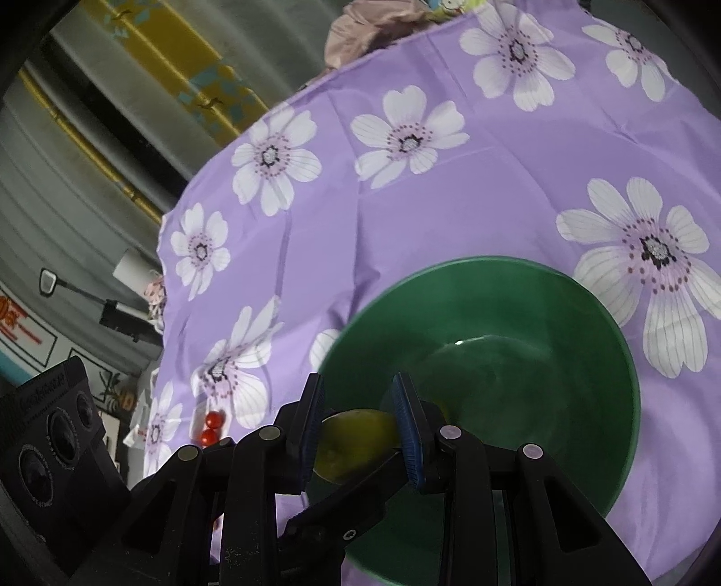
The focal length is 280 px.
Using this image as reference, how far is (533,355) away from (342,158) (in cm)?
47.8

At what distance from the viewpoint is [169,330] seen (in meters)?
0.642

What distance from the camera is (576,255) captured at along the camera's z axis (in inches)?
7.66

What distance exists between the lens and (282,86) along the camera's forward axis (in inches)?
27.16

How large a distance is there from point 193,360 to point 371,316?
430mm

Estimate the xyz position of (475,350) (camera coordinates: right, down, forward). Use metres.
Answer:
(0.090, 0.032, 0.202)

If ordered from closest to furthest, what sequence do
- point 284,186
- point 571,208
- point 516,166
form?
point 571,208 < point 516,166 < point 284,186

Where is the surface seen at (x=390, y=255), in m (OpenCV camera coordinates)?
(0.036, -0.063, 0.317)

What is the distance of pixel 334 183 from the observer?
0.498 metres

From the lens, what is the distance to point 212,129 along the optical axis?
29.72 inches

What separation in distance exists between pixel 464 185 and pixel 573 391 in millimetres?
280

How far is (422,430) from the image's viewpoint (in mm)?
78

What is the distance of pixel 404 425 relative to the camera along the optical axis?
0.287 ft

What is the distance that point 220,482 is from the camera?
61 mm

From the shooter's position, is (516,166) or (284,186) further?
(284,186)

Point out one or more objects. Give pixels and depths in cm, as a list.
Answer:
- green bowl [541,316]: 15.3 cm
- yellow-green fruit [355,434]: 10.6 cm

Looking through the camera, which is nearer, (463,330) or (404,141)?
(463,330)

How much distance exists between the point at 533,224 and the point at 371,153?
1.165 ft
